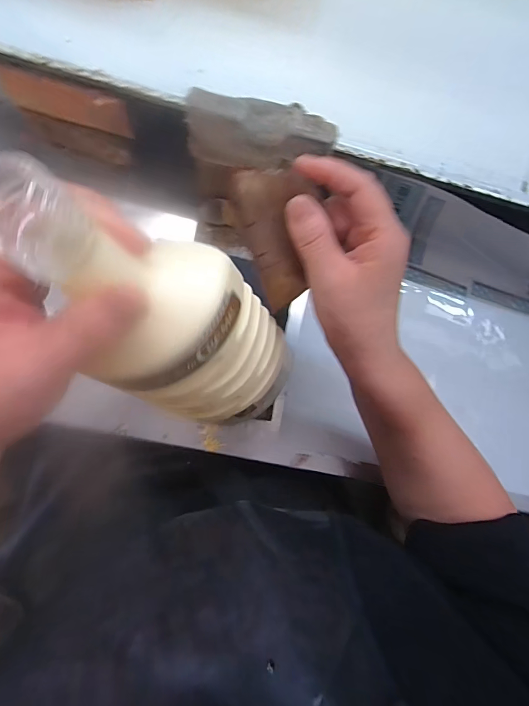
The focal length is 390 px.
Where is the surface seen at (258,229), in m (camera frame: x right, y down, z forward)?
(-0.003, -0.080, 0.252)

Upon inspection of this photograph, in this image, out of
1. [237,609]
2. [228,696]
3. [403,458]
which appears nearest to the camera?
[228,696]

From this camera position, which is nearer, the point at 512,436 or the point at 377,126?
the point at 377,126

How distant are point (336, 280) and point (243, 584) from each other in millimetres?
194

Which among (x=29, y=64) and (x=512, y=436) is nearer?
(x=29, y=64)

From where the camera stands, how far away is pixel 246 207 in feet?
0.808

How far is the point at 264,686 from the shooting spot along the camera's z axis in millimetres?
201

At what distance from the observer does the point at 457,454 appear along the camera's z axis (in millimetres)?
306

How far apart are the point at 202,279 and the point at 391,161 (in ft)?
0.784

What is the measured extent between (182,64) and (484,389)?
46.9 centimetres

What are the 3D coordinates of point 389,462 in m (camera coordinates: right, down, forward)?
(0.109, 0.094, 0.340)

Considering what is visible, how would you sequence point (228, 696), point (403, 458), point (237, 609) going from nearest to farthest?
point (228, 696)
point (237, 609)
point (403, 458)

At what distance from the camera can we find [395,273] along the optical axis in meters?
0.244

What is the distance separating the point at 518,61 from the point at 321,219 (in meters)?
0.307

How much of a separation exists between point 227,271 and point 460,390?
0.403m

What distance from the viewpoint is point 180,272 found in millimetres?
181

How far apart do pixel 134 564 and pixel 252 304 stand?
0.659ft

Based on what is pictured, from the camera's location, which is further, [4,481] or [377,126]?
[4,481]

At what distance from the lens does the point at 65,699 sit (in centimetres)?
21.3

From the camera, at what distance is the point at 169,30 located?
12.91 inches

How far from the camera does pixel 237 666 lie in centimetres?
21.1

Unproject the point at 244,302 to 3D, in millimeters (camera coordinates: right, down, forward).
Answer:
(-11, -29, 221)

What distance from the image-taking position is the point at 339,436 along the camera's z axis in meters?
0.437
